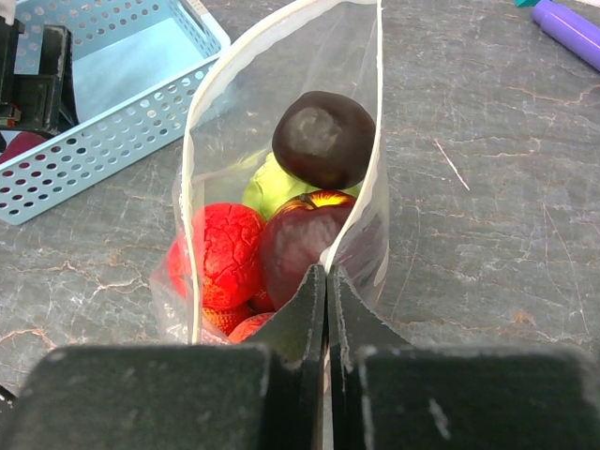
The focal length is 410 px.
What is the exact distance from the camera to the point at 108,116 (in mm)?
384

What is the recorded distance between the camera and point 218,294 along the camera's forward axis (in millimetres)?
249

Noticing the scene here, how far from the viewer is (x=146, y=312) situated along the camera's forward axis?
0.383m

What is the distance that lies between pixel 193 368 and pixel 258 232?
0.226 m

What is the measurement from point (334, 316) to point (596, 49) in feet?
1.676

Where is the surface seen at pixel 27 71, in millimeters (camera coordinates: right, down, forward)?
(-300, -170, 471)

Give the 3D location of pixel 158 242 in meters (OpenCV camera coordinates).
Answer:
(-0.139, 0.017, 0.412)

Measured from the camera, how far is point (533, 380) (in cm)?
3.1

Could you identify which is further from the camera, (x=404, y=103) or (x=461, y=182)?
(x=404, y=103)

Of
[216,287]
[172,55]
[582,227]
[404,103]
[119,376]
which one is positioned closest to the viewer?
[119,376]

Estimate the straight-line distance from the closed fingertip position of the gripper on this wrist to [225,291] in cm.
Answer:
11.6

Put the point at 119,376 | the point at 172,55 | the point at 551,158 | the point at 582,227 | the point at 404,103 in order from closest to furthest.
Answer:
the point at 119,376 → the point at 582,227 → the point at 551,158 → the point at 404,103 → the point at 172,55

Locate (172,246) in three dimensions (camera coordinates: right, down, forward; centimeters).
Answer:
(-11.4, 1.9, 37.7)

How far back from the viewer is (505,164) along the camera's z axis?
16.02 inches

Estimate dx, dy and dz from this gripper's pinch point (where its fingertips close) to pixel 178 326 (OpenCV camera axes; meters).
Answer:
(-0.117, 0.073, 0.218)

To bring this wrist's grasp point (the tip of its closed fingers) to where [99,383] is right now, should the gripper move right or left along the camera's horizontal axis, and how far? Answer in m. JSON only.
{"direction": "left", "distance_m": 0.026}

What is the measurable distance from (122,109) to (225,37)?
12.1 cm

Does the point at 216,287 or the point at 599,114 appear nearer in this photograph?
the point at 216,287

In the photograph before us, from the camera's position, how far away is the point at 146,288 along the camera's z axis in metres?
0.393

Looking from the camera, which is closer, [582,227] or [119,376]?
[119,376]

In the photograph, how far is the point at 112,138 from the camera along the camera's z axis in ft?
1.329

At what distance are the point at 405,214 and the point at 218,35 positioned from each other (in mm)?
257

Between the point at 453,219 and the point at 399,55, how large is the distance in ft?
0.742

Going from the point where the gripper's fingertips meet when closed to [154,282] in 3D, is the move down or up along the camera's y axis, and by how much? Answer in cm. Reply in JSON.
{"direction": "down", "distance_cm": 3.7}

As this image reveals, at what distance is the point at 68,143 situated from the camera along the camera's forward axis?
38.5cm

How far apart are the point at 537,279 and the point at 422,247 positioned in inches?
4.23

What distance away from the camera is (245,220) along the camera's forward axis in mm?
259
